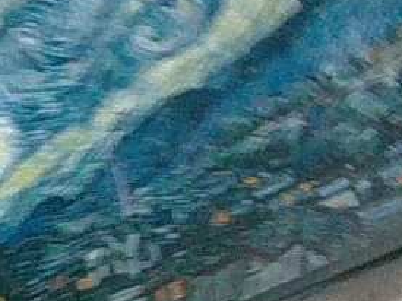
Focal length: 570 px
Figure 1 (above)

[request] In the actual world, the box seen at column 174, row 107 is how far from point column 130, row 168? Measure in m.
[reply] 0.023 m
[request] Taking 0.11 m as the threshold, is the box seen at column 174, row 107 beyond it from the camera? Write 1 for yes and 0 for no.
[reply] 1
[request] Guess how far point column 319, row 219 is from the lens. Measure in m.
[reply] 0.148 m
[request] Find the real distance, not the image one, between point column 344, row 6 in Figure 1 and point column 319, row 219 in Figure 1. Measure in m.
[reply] 0.063 m
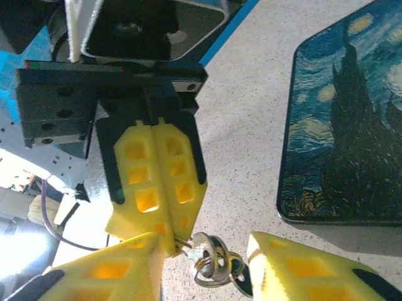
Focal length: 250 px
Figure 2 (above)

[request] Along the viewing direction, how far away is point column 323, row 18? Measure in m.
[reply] 0.366 m
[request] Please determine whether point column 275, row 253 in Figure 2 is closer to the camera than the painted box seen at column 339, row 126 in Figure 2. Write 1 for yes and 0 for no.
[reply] 1
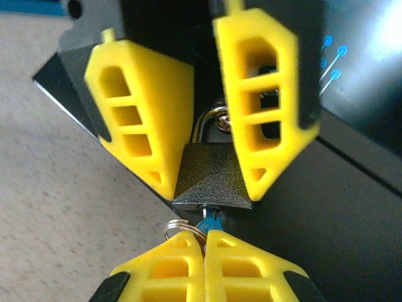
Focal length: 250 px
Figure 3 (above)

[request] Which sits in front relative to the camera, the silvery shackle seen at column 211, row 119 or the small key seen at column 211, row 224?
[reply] the small key
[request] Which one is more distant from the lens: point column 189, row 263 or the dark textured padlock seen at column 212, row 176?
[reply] the dark textured padlock seen at column 212, row 176
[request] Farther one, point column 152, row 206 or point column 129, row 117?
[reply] point column 152, row 206
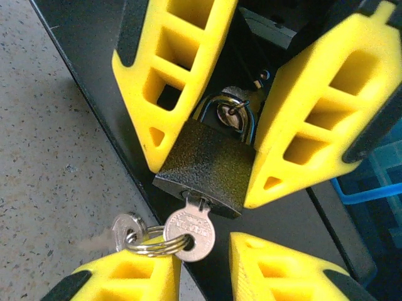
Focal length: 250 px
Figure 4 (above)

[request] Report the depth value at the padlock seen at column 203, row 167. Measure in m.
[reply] 0.082 m
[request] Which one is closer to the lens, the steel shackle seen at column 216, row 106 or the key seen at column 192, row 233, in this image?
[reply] the key
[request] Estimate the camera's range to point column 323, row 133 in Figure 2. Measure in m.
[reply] 0.171 m
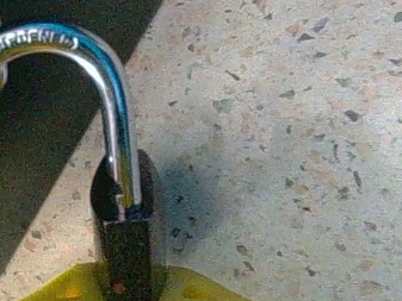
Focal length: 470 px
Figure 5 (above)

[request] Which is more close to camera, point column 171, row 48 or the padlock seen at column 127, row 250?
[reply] the padlock seen at column 127, row 250
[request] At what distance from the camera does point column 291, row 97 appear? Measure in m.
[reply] 0.107 m
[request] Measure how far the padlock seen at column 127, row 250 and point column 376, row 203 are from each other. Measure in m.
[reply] 0.057 m
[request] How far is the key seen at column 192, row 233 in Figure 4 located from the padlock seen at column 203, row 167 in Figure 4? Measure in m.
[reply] 0.022 m
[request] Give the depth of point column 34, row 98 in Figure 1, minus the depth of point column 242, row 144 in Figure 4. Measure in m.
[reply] 0.126 m
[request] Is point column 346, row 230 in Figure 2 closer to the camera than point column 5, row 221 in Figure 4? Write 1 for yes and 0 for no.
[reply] 1
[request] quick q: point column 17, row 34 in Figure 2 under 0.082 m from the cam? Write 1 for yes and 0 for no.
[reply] 0
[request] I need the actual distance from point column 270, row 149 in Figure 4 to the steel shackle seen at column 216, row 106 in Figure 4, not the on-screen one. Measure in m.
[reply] 0.037 m
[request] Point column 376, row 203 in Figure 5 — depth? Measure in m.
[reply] 0.104 m
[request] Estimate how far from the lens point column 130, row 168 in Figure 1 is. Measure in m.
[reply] 0.180 m
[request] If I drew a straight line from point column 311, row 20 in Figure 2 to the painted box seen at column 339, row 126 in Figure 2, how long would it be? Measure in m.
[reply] 0.308 m
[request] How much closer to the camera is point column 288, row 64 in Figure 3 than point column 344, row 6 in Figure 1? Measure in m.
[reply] 0.100 m
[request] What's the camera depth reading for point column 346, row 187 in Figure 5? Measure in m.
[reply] 0.105 m
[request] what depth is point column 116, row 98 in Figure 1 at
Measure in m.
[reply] 0.192 m
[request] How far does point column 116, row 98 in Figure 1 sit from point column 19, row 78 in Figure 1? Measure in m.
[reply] 0.048 m
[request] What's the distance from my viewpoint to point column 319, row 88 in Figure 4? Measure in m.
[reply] 0.063 m
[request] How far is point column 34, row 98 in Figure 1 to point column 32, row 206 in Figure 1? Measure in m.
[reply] 0.041 m
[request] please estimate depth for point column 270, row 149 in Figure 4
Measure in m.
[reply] 0.073 m
